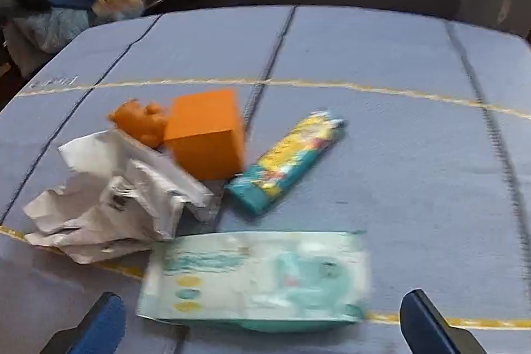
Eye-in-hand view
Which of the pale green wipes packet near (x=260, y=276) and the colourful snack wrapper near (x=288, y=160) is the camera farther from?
The colourful snack wrapper, by depth.

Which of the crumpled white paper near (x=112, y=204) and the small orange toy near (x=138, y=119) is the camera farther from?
The small orange toy, by depth.

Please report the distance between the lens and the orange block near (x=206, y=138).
Looks like 16.5 cm.

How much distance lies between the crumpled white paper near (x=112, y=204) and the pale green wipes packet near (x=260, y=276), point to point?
Straight line: 7.5 cm.

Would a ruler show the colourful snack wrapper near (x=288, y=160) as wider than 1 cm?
yes

